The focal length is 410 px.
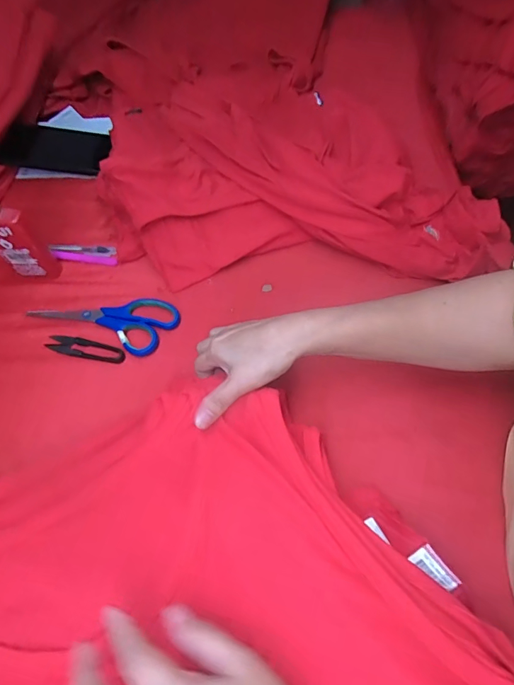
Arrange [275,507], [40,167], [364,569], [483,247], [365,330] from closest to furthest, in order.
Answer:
[364,569], [275,507], [365,330], [483,247], [40,167]

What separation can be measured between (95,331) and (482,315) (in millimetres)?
398

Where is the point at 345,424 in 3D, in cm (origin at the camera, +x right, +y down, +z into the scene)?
(8.7, 8.0, 40.1)

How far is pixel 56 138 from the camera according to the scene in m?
0.64

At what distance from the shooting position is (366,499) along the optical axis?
0.35m

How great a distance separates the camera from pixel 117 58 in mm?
674

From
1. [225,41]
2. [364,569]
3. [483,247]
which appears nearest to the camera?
[364,569]

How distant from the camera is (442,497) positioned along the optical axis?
366 millimetres

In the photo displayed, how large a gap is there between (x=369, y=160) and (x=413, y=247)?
0.14m

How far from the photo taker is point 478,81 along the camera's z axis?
66.7cm

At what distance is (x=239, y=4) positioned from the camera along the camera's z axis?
0.75 m

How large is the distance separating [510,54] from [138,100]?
57.7 centimetres

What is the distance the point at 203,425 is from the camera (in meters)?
0.35

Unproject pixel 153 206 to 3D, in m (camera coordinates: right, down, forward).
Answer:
(-0.124, -0.163, 0.492)

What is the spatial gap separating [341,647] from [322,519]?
0.07 metres

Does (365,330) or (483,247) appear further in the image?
(483,247)

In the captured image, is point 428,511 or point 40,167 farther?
point 40,167

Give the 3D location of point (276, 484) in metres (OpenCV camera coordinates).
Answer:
(0.015, 0.110, 0.319)

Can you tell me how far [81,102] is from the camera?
0.69m

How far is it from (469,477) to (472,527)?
4.4 centimetres

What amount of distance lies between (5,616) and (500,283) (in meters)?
0.47

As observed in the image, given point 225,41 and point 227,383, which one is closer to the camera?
point 227,383

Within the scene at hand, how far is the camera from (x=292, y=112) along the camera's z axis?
0.59m
